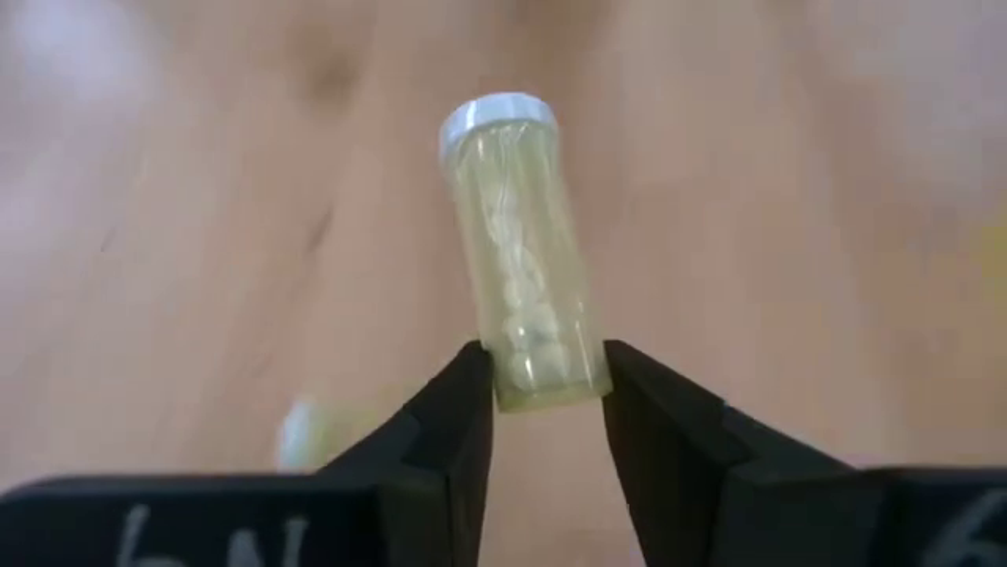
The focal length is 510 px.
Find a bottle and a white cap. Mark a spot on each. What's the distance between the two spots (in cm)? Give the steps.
Bottle: pixel (540, 339), depth ~ 9.8 cm
White cap: pixel (501, 107), depth ~ 10.9 cm
Gap in the image plane ~ 4.9 cm
Depth gap = 10.9 - 9.8 = 1.1 cm
Distance = sqrt(gap in the image plane**2 + depth gap**2) = sqrt(4.9**2 + 1.1**2) = 5.0 cm
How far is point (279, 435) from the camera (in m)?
0.178
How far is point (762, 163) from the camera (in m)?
0.240
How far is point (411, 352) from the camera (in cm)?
19.3
